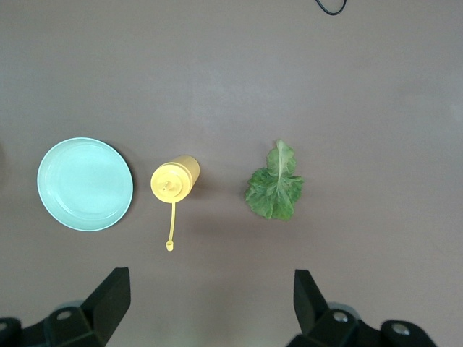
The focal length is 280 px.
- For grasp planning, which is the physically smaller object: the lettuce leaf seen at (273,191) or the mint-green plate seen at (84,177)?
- the lettuce leaf
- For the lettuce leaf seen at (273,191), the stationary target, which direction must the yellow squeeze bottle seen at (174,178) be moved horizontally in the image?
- right
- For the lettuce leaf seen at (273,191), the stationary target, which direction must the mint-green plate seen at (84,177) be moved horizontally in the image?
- right
